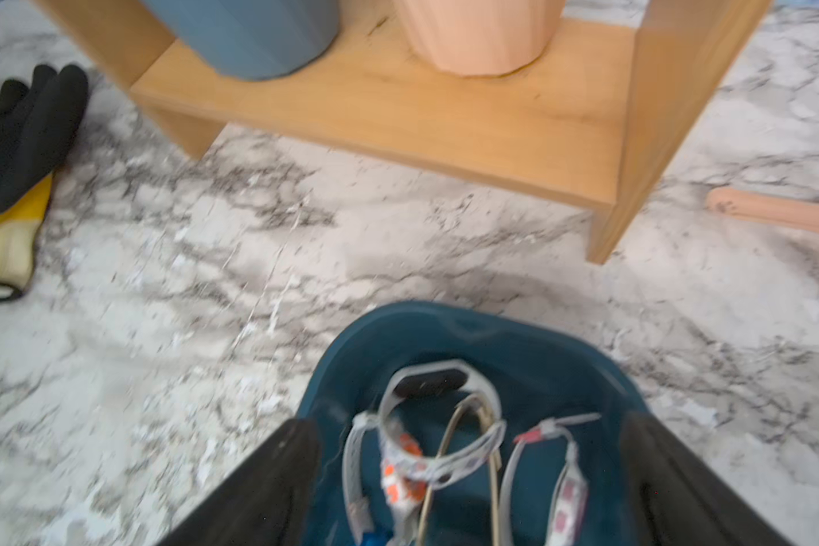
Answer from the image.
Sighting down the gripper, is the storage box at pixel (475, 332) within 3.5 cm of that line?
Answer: Nope.
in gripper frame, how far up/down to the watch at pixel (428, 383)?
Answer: 9 cm down.
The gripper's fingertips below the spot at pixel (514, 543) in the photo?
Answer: Nope.
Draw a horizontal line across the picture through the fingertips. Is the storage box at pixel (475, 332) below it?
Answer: Nope.
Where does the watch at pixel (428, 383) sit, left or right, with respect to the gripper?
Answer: Left.
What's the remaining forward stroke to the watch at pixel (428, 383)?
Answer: 10 cm.
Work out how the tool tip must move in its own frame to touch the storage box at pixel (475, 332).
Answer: 1 cm right; 5 cm down; 10 cm forward.
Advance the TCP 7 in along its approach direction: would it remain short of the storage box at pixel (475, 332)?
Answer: Nope.
